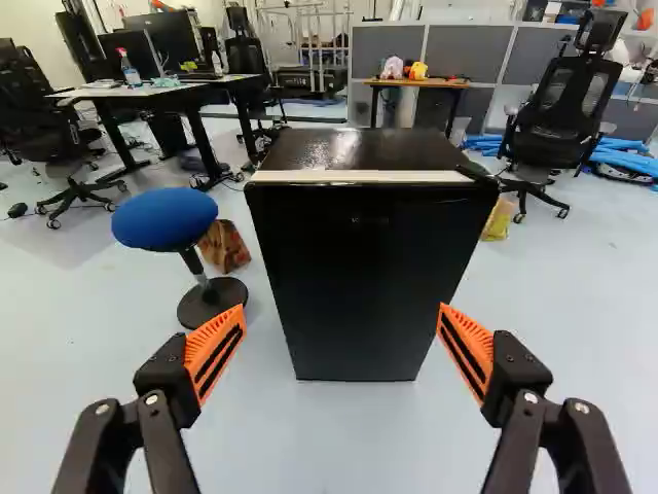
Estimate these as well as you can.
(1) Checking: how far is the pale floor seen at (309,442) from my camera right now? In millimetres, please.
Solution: 796mm.
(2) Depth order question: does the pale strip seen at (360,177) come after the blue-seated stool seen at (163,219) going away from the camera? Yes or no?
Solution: No.
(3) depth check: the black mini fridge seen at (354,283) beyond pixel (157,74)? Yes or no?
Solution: No.
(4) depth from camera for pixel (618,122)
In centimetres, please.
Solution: 245.4cm.
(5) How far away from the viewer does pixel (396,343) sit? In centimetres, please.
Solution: 75.9cm.
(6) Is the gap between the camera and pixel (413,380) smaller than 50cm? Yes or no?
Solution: No.
